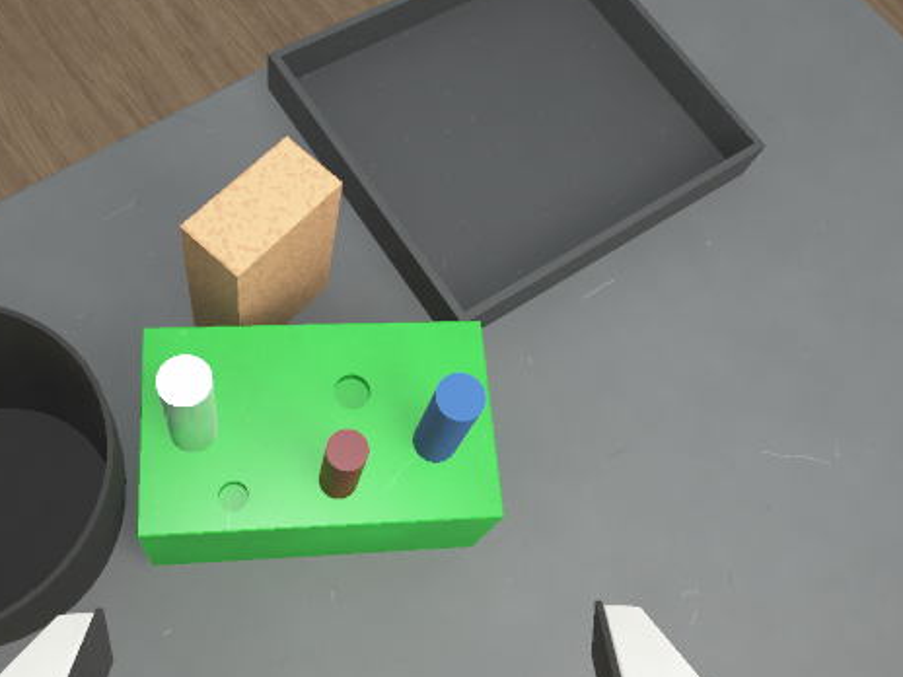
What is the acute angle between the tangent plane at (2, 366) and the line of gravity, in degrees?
6
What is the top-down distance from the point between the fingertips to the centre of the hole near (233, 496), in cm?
6
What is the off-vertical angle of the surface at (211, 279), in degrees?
0
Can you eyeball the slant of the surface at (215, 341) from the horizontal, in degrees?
0
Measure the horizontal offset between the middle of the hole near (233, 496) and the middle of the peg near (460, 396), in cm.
7
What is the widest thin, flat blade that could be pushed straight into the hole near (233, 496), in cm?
1
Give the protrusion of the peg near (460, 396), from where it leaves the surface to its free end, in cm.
5
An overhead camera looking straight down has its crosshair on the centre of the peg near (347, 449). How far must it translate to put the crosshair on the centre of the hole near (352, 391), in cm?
3
